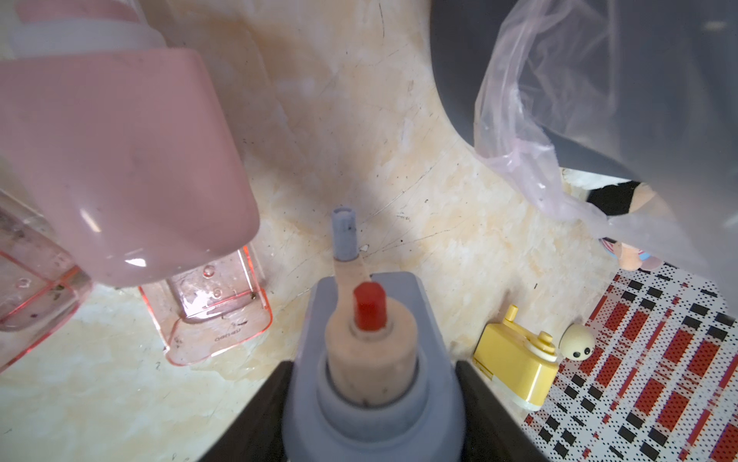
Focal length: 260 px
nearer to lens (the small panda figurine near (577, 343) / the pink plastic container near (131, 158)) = The pink plastic container.
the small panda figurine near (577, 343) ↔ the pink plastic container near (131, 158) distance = 27 inches.
